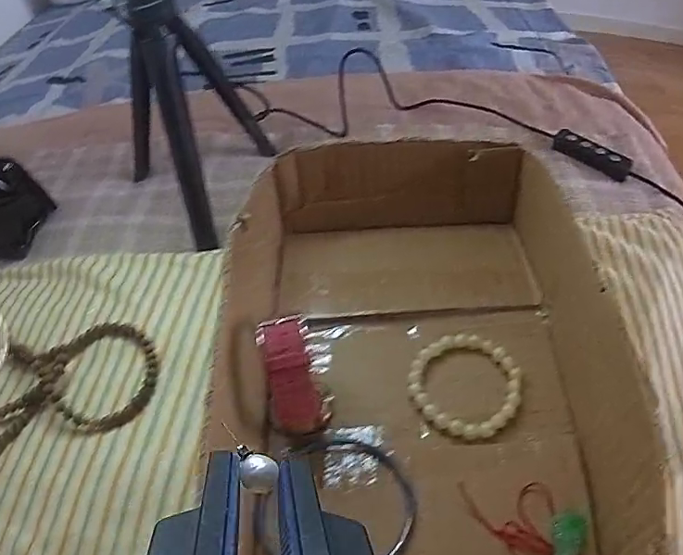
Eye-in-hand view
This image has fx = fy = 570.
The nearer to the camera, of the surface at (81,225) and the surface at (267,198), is the surface at (267,198).
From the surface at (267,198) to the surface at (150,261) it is 9.9 cm.
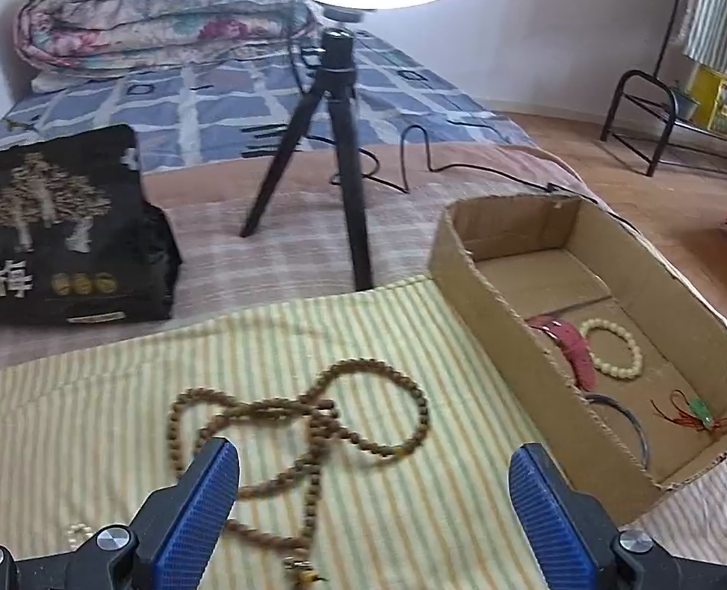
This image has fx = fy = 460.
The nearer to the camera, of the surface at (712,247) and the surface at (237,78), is the surface at (237,78).
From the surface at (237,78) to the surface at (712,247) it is 148.9 cm.
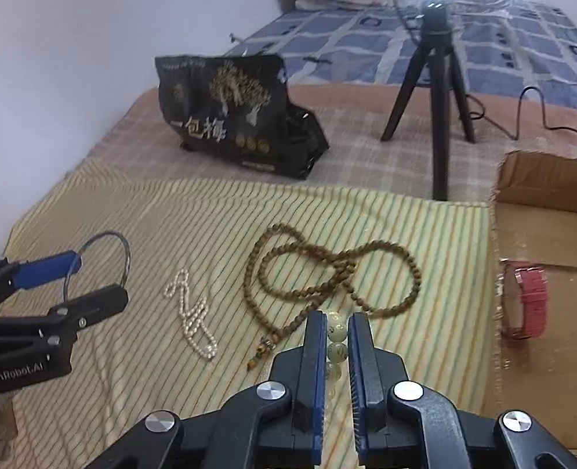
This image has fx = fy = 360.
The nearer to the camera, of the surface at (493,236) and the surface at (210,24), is the surface at (493,236).
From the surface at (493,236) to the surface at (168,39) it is 77.4 cm.
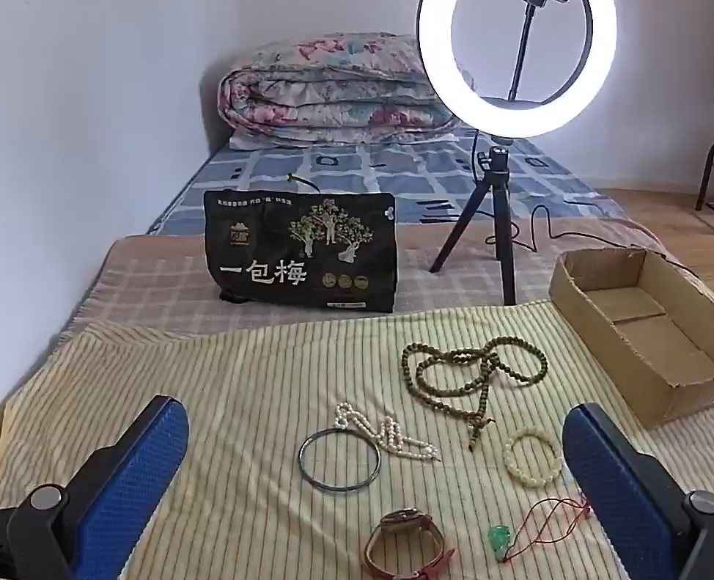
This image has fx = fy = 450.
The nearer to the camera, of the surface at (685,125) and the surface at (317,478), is the surface at (317,478).
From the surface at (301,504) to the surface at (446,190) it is 79.2 cm.
